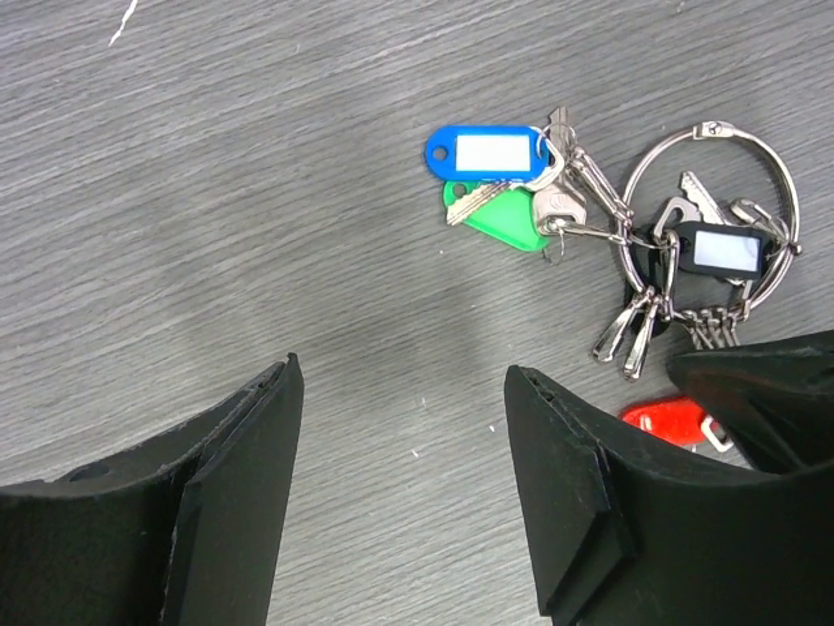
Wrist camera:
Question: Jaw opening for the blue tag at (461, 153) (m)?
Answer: 0.022 m

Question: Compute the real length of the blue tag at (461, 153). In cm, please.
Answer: 4.8 cm

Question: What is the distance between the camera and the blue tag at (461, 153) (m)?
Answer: 0.200 m

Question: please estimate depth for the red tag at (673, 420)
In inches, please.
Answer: 8.7 in

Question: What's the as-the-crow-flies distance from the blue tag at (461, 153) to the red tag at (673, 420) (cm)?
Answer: 14.6 cm

